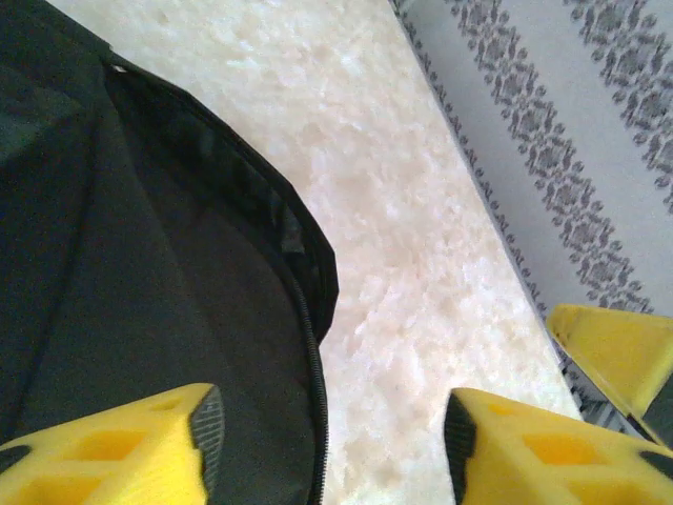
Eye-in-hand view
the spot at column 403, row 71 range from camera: 57.8 cm
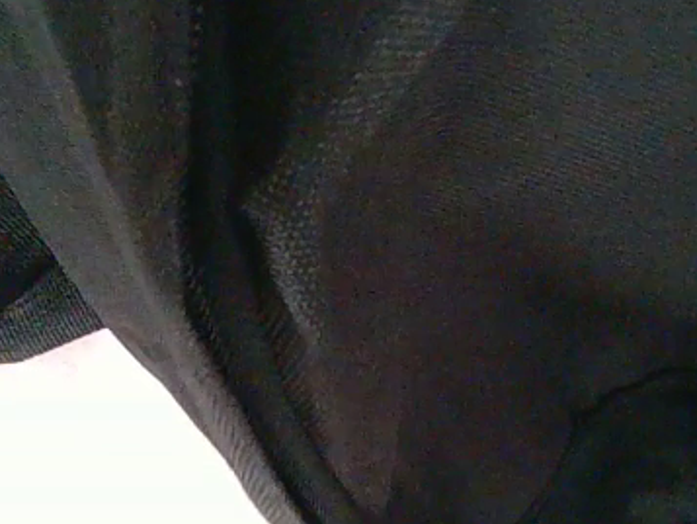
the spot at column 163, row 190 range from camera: 8.1 cm
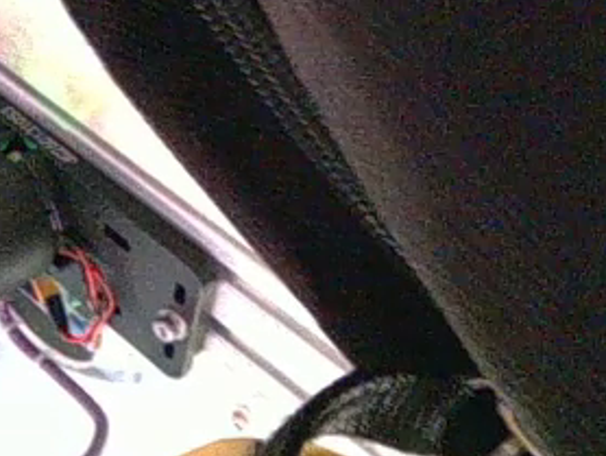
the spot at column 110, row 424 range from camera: 44.2 cm
